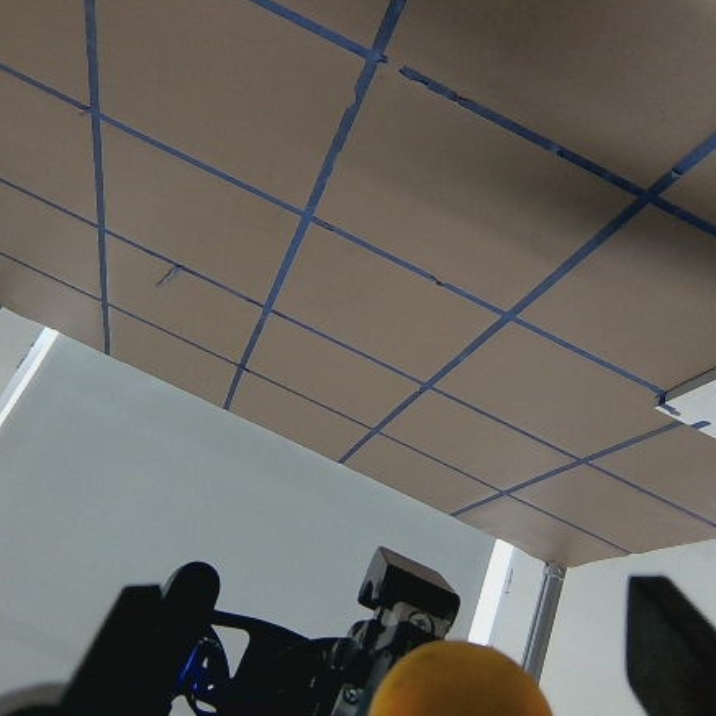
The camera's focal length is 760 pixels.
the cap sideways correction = Right 2.4 centimetres.
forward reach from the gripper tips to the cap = 5.2 centimetres.
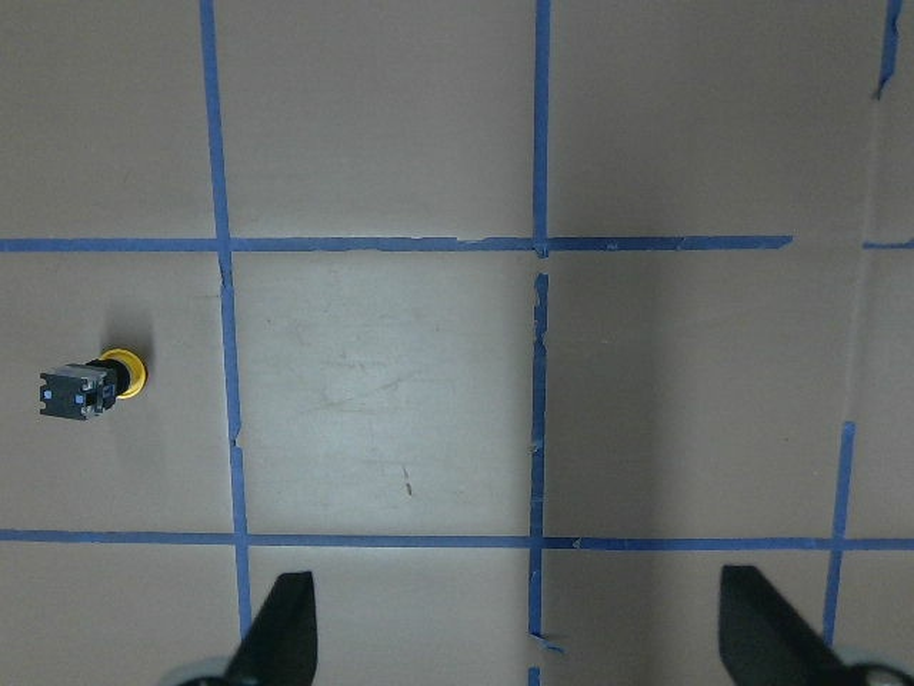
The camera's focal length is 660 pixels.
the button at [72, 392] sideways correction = Left 27.8 centimetres.
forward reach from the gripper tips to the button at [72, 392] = 28.7 centimetres.
